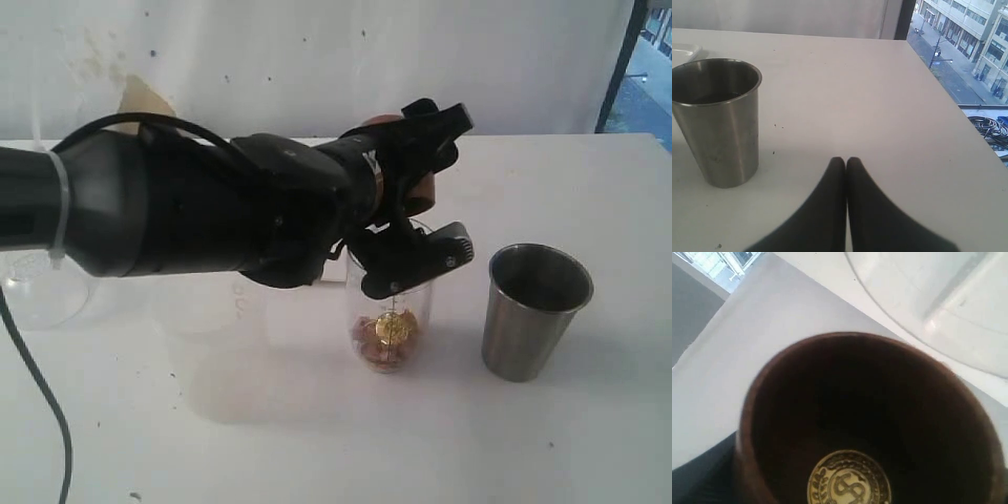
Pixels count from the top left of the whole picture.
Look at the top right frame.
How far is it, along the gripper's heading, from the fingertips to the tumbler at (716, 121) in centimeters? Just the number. 12.0
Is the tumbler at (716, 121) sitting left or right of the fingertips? left
